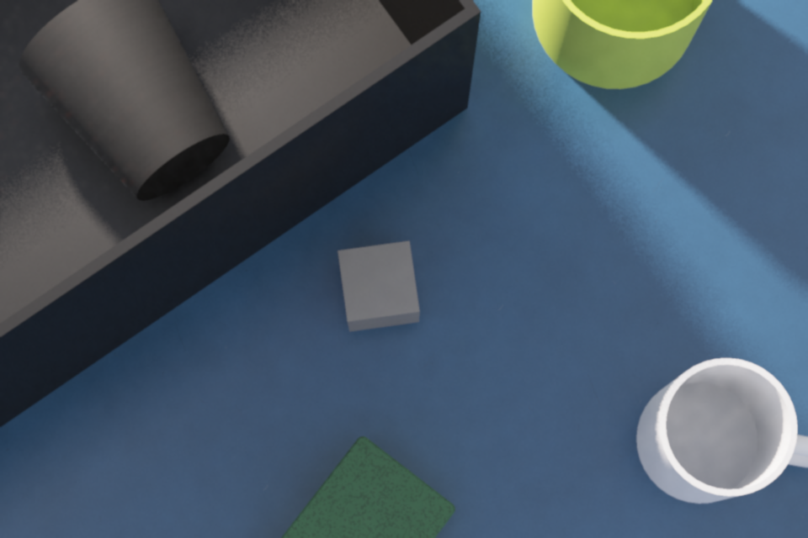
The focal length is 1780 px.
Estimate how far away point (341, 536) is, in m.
0.917
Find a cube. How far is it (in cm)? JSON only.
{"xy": [379, 286], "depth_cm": 92.8}
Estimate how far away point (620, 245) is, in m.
0.970
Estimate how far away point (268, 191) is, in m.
0.865
